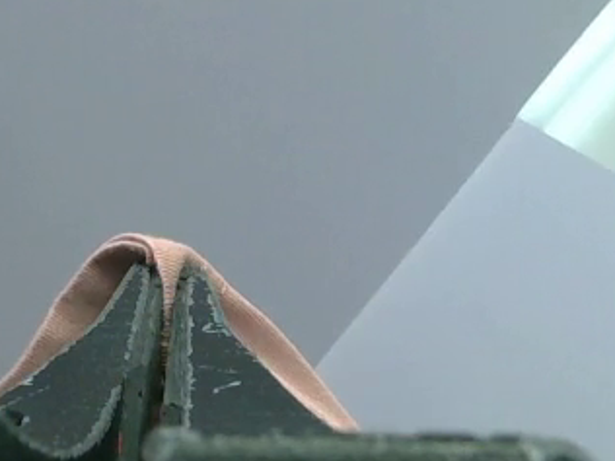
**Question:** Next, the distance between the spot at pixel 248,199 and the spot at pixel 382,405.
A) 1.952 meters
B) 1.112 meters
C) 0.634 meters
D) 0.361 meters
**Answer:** D

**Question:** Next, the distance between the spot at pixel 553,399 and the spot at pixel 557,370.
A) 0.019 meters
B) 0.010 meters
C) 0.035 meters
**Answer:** C

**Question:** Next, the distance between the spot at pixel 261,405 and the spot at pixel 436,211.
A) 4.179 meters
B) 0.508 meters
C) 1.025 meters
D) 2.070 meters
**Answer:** C

